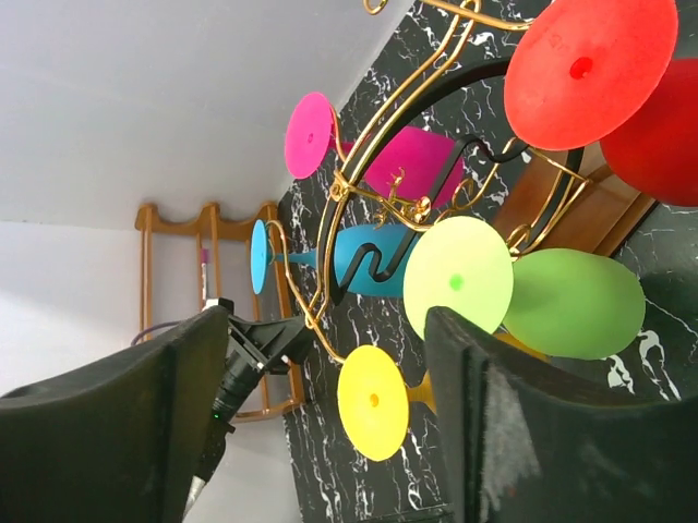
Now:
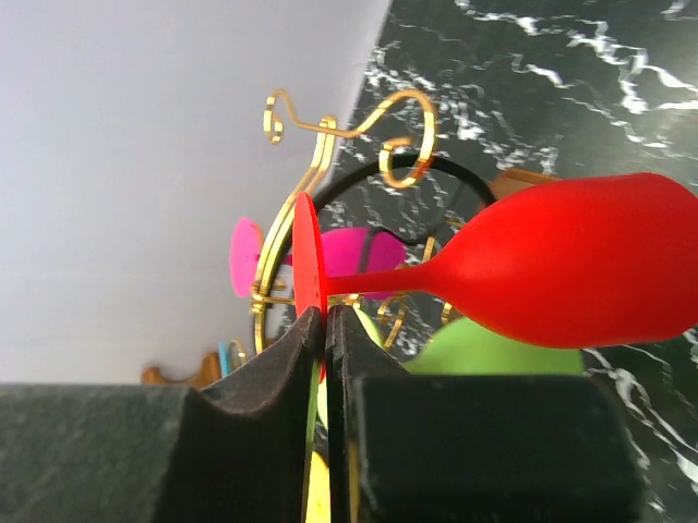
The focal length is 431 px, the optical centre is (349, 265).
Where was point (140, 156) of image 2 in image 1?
out of view
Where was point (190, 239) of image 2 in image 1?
[214, 77]
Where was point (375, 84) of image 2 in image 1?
out of view
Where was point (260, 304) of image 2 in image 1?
[343, 192]
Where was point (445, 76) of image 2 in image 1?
out of view
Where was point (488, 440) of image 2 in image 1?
on the gripper
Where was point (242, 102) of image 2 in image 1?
out of view
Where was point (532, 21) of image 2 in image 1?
out of view
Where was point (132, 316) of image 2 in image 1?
[137, 147]
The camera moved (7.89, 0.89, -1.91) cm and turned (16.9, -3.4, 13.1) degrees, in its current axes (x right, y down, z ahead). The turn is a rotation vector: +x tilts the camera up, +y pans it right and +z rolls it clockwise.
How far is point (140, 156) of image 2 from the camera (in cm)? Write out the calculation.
In image 1: out of view, so can't triangulate
Depth by eye ≈ 70.6 cm
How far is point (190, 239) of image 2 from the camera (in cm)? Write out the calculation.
In image 1: (214, 77)
Lens distortion: small
Without the rotation = (214, 77) rotated by (-16.9, 3.4, -13.1) degrees = (228, 244)
Disparity in x = 228 - 190 = 38 px
Pixels from centre = 228 - 349 = -121 px
Depth = (focal length · move right - pixels from centre · move ahead) / disparity = (431 · 7.89 - (-121) · (-1.91)) / 38 = (3400.59 - 231.11) / 38 = 3169.48 / 38 = 83.4 cm
